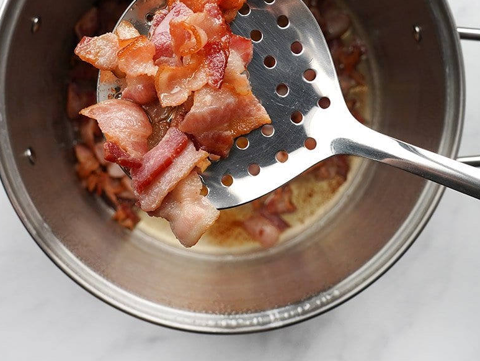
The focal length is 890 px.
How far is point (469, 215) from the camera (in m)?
0.554
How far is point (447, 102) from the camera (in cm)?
48.7
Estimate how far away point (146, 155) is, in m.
0.470
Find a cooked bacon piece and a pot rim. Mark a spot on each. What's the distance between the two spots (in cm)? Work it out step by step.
Cooked bacon piece: at (222, 117), depth ~ 46.6 cm
Pot rim: at (182, 315), depth ~ 49.1 cm
Difference in the image plane ~ 11.2 cm
Depth difference = 49.1 - 46.6 = 2.5 cm
Total distance = sqrt(difference in the image plane**2 + depth difference**2) = sqrt(11.2**2 + 2.5**2) = 11.5 cm
